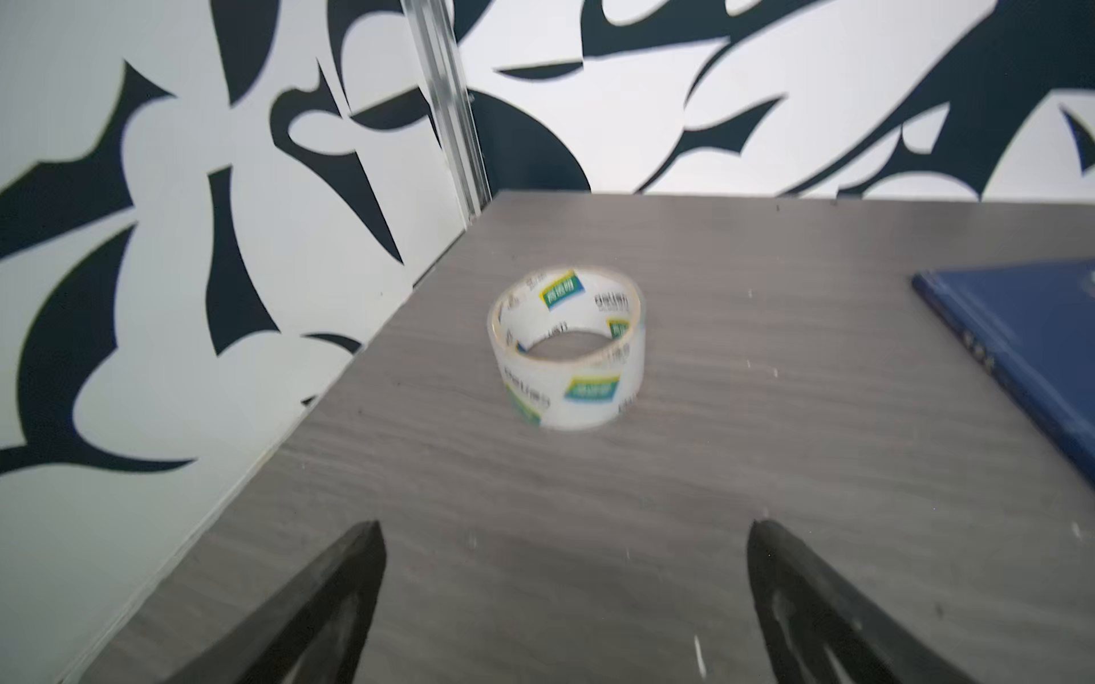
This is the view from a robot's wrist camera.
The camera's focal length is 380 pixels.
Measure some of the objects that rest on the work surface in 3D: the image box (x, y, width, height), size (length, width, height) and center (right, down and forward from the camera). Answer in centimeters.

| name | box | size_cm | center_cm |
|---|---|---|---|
| clear tape roll | [488, 267, 158, 163] | [8.6, 8.6, 4.9] | [1.3, 0.2, 23.0] |

